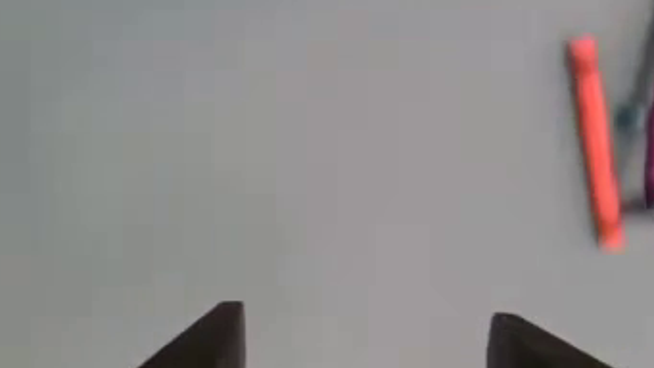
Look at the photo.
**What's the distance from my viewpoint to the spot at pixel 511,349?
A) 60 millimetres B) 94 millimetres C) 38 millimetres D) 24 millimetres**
B)

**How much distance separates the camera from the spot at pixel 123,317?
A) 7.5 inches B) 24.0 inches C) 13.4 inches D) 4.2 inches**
A)

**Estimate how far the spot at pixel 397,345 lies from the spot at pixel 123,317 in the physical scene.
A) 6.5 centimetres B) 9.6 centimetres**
B)

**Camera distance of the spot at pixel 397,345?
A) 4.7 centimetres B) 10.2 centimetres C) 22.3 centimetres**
C)

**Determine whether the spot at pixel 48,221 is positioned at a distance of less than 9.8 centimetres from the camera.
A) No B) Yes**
A)

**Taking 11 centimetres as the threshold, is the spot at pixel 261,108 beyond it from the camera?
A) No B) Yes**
B)

